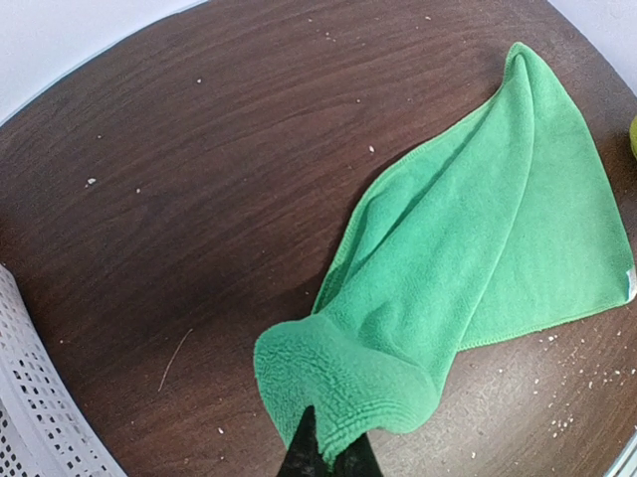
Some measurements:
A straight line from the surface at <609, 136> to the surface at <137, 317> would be 564 millimetres long.
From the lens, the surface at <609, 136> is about 318 millimetres away.
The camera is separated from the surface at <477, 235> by 250 millimetres.
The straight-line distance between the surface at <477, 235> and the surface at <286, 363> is 196 millimetres.
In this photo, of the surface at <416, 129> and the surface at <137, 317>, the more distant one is the surface at <416, 129>.
